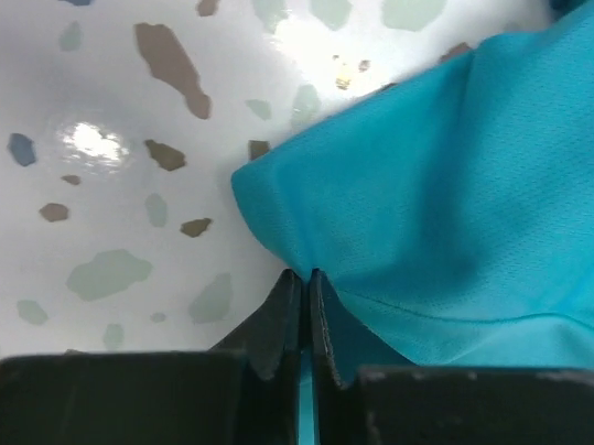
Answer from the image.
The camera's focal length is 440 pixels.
pixel (196,95) z distance from camera ... 0.133 m
the teal cloth seen at (477,202) depth (from camera) ... 0.126 m
pixel (141,175) z-depth ... 0.138 m
camera depth of pixel (317,55) ... 0.133 m
pixel (302,149) distance to camera ... 0.133 m
3D dist the teal cloth seen at (477,202) to pixel (317,55) ... 0.065 m
pixel (418,51) or pixel (551,127) farther away ... pixel (418,51)
